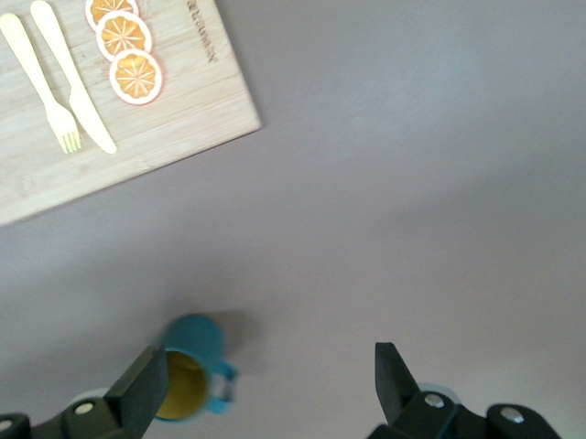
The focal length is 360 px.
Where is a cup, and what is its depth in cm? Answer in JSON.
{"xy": [192, 342], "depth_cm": 37.3}
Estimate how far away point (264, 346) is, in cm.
45.6
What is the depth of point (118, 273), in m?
0.436
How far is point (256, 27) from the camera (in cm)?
40.9
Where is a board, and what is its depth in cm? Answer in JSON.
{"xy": [202, 110], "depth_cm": 40.3}
